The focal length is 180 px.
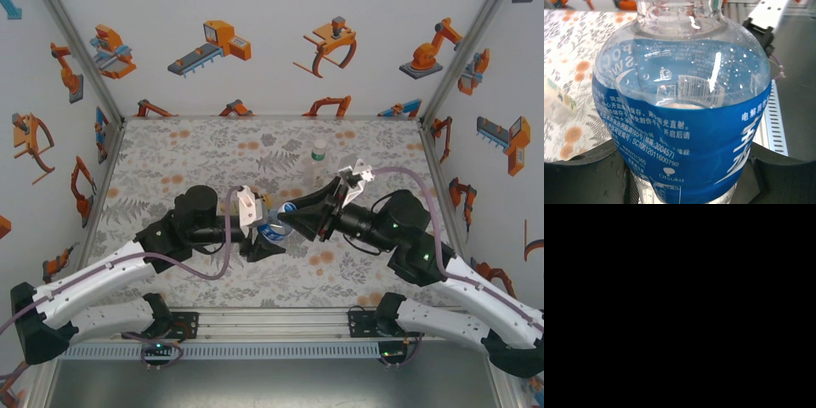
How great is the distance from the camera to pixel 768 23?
356 millimetres

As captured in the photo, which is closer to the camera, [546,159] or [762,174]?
[762,174]

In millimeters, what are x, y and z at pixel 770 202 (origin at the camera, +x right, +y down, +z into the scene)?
(32, 35, 62)

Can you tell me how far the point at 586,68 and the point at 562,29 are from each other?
8.97 inches

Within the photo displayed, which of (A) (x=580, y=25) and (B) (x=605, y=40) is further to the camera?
(A) (x=580, y=25)

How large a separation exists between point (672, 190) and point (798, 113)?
47.5cm

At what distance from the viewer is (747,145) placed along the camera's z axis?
0.067m

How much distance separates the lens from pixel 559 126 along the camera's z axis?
0.444m

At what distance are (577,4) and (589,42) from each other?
0.928ft

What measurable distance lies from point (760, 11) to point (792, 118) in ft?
0.861

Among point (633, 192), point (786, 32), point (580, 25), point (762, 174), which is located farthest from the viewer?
point (580, 25)

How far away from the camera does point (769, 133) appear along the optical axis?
1.368 ft

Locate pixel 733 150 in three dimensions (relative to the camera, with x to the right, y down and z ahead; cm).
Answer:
(1.9, 1.7, 6.3)

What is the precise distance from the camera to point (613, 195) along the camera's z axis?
7.8cm

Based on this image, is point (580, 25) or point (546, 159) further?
point (580, 25)

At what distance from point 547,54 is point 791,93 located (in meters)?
0.739

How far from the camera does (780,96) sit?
464mm

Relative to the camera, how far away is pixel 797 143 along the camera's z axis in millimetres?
403

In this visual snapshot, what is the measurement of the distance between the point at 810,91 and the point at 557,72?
719mm

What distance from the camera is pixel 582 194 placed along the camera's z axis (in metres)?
0.055

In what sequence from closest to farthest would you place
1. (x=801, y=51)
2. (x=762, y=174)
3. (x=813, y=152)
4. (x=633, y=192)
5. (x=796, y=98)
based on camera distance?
(x=762, y=174) < (x=633, y=192) < (x=813, y=152) < (x=796, y=98) < (x=801, y=51)

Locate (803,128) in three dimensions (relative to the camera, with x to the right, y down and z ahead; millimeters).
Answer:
(295, 63, 419)

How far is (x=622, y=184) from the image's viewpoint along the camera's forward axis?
87mm
